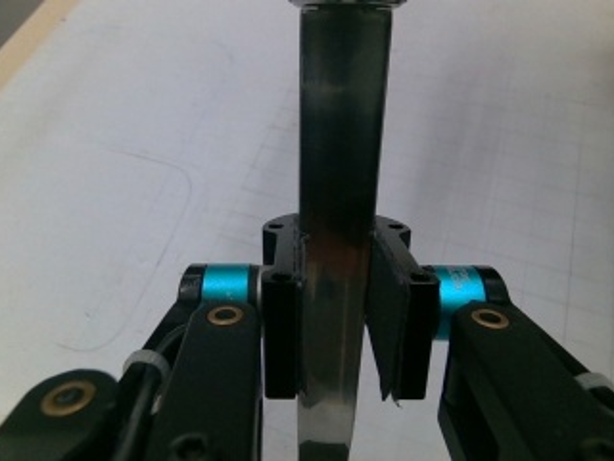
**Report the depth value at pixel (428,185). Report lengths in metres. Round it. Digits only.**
0.29

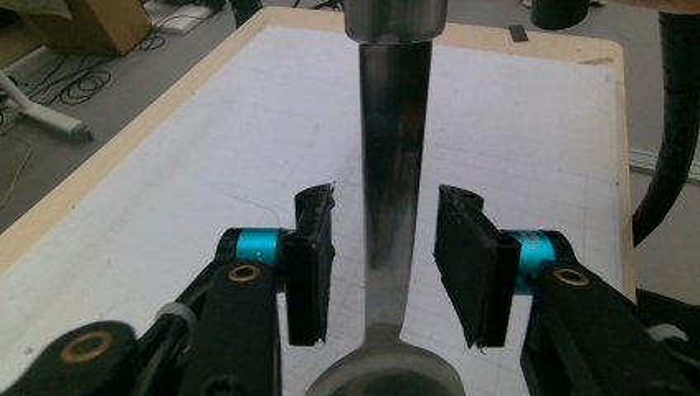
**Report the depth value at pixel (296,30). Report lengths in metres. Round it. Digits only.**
0.57

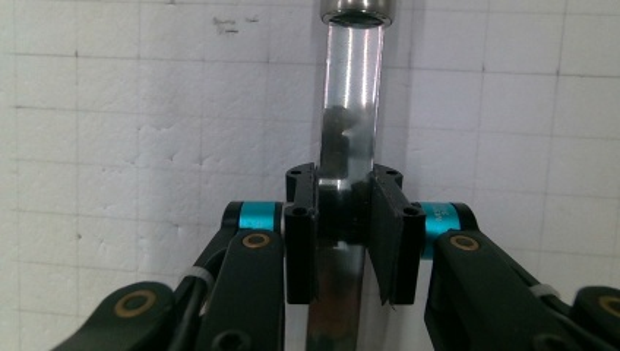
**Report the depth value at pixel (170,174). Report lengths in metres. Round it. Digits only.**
0.12

